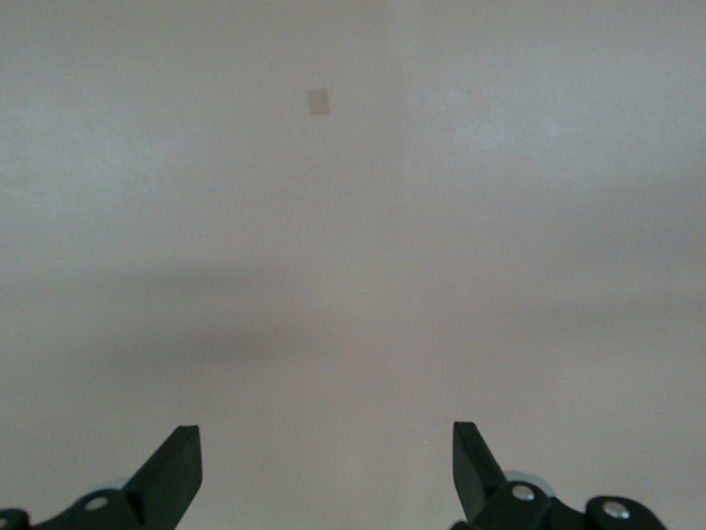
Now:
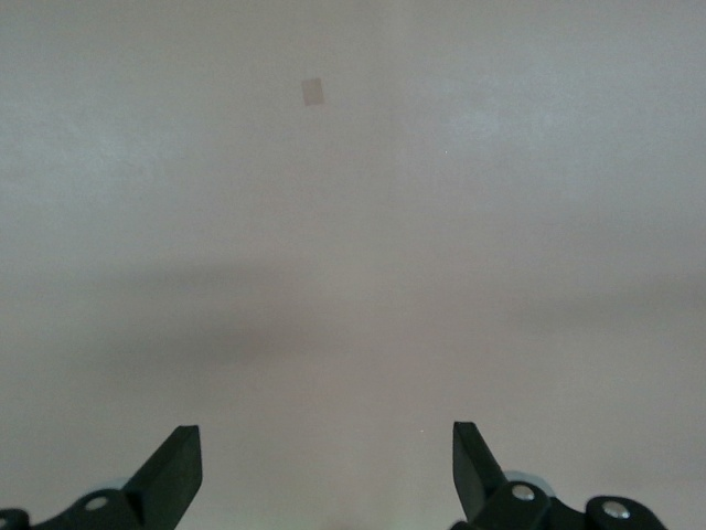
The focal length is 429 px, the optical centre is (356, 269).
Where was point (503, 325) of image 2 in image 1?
[508, 336]
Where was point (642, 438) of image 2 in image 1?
[647, 451]
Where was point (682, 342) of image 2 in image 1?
[687, 354]
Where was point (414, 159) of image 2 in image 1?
[420, 170]
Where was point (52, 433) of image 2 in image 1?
[52, 442]
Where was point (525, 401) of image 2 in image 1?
[530, 412]
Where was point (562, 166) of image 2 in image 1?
[567, 177]
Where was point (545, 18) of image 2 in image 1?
[551, 30]
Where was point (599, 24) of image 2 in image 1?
[605, 37]
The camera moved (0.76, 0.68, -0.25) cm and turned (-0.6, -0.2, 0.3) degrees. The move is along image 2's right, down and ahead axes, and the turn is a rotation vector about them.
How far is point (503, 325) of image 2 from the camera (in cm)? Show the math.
In image 1: (508, 336)
Lens distortion: small
Without the rotation = (508, 336) rotated by (0.6, 0.2, -0.3) degrees = (510, 331)
Disparity in x = 510 − 503 = 7 px, too small to triangulate
Depth by eye ≈ 56.9 cm
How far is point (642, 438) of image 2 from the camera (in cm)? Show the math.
In image 1: (647, 451)
Lens distortion: small
Without the rotation = (647, 451) rotated by (0.6, 0.2, -0.3) degrees = (649, 445)
Disparity in x = 649 − 642 = 7 px, too small to triangulate
Depth by eye ≈ 60.7 cm
